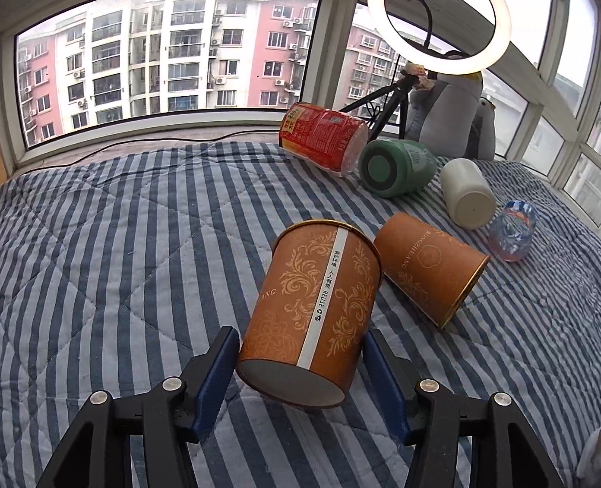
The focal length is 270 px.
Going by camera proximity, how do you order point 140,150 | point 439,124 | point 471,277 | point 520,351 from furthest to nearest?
point 439,124
point 140,150
point 520,351
point 471,277

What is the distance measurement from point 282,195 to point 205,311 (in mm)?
164

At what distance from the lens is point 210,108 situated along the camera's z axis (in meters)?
0.48

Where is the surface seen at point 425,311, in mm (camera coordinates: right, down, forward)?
(96, 50, 183)

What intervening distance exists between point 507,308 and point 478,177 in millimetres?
179

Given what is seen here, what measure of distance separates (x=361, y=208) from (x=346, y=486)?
274mm

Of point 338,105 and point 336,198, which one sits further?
point 338,105

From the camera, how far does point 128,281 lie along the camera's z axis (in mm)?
177

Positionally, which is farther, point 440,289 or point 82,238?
point 82,238

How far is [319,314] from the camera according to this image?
4.41 inches

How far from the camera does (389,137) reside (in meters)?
0.59

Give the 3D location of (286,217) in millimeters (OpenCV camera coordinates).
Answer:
(-14, -27, 265)

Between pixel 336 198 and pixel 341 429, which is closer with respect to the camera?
pixel 341 429

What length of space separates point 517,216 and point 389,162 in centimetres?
18.7

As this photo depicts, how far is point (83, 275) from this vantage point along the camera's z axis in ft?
0.56

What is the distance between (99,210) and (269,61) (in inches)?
16.82

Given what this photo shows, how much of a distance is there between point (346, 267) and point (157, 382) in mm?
131

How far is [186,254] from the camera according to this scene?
208 millimetres

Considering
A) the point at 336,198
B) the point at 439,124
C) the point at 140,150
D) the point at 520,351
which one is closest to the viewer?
the point at 520,351

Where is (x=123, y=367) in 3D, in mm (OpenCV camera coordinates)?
(-114, 76, 129)

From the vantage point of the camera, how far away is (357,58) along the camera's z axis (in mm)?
463

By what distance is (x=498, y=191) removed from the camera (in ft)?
1.61

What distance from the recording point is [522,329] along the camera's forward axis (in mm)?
202
